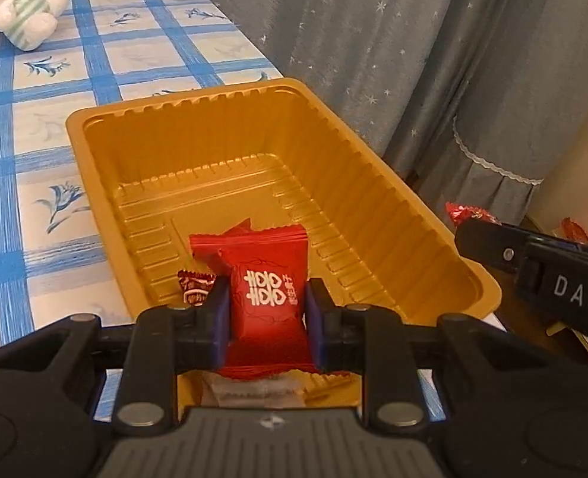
camera to the pale wrapper located at <253, 389> distance pls
Report lengths in mm.
Answer:
approximately 192 mm
How far from the pale wrapper located at <253, 389> is pixel <225, 415>? Report lengths in mm.
Answer:
approximately 135 mm
In three-dimensional space, how far apart are the gold plastic tray located at <378, 172> and the red snack packet located at <268, 309>? Report lengths in mm.
Answer:
approximately 215 mm
From the camera's point of view, is the red snack packet located at <268, 309> more than 98 mm away?
Answer:
yes
Hey, which is nearer the camera, the gold plastic tray located at <378, 172> or pixel <225, 415>?
Answer:
pixel <225, 415>
